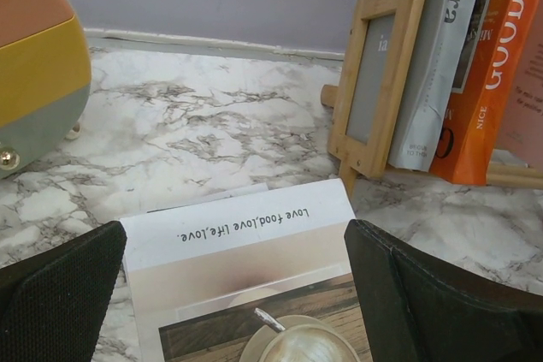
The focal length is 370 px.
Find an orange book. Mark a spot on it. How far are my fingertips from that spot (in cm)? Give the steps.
Where the fingertips would meet: at (234, 228), depth ≈ 14.9 cm
Orange book: at (477, 102), depth ≈ 34.4 cm
Forward = object depth - fingertip depth = 34.4 - 14.9 = 19.5 cm
Right of the fingertips ≈ 21.7 cm
Down from the fingertips ≈ -9.3 cm
Total distance = √(forward² + right² + down²) = √(19.5² + 21.7² + (-9.3)²) = 30.6 cm
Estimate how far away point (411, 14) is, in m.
0.35
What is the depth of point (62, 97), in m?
0.38
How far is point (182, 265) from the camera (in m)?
0.22
